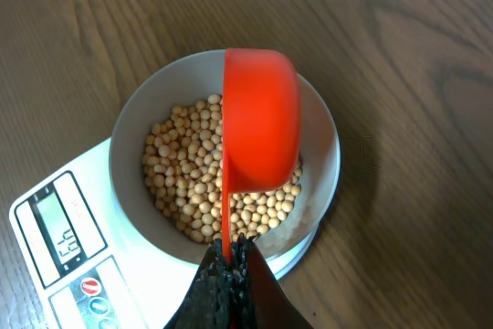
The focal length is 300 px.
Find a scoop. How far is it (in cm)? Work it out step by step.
Position in the image: (261, 105)
Edges: (223, 154), (297, 155)
Size in pixels = √((297 - 223)² + (155 - 154)²) = 74 px
Actual size ≈ 2.9 cm
Distance = focal length · actual size / size in pixels = 300 · 2.9 / 74 = 11.8 cm
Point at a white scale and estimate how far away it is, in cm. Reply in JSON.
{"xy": [111, 283], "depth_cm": 19.9}
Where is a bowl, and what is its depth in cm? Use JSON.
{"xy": [183, 83], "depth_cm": 18.2}
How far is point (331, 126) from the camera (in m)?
0.15
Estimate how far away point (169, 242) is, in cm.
15.4
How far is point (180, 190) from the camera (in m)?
0.18
